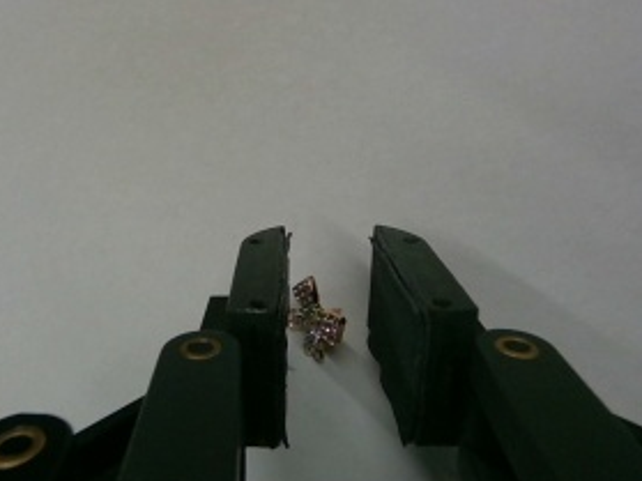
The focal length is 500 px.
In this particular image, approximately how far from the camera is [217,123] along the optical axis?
152mm

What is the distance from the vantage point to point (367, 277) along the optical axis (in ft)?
0.39

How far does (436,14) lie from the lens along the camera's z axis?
15.8 centimetres

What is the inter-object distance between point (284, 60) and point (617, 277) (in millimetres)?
111

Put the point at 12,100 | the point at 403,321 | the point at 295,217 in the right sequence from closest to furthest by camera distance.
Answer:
the point at 403,321, the point at 295,217, the point at 12,100

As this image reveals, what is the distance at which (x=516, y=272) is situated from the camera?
11.5cm

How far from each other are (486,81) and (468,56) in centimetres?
1.1

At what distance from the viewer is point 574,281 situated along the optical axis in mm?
112

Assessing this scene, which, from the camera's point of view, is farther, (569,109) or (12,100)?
(12,100)

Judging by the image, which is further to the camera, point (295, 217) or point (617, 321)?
point (295, 217)

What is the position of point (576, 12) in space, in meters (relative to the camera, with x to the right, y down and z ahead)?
(0.074, -0.066, 0.148)

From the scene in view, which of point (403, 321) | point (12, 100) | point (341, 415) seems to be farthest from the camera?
point (12, 100)

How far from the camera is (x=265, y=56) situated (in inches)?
6.40

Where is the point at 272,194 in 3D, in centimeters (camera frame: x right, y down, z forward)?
(-1.3, -1.3, 13.6)

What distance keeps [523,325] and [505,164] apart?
0.04 metres

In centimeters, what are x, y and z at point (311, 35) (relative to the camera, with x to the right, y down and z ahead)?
(-0.3, -6.7, 16.3)

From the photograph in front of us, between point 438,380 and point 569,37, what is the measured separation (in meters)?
0.12

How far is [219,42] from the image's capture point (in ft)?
0.56

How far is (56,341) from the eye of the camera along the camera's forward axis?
0.12m

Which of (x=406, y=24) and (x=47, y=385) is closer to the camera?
(x=47, y=385)

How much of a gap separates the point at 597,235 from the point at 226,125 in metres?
0.10

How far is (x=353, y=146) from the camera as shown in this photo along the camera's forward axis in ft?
0.46
